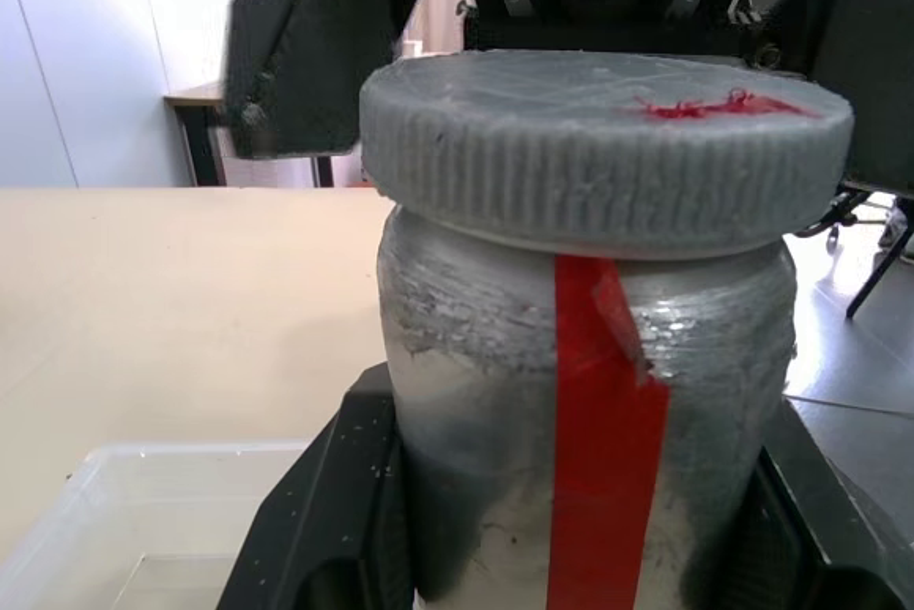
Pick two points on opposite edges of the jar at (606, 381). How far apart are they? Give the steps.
True size ≈ 4.0 cm
Edges: (393, 381), (782, 381)
Size in the image = 782 - 393 = 389 px
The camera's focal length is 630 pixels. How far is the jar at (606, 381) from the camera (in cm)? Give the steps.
Distance from the camera = focal length · true size / size in the image = 630 · 4.0 / 389 = 6.5 cm
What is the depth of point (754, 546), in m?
0.066
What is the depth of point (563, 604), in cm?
6.7
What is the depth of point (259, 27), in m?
0.065
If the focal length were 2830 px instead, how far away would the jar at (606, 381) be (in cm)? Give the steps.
Distance from the camera = focal length · true size / size in the image = 2830 · 4.0 / 389 = 29.1 cm
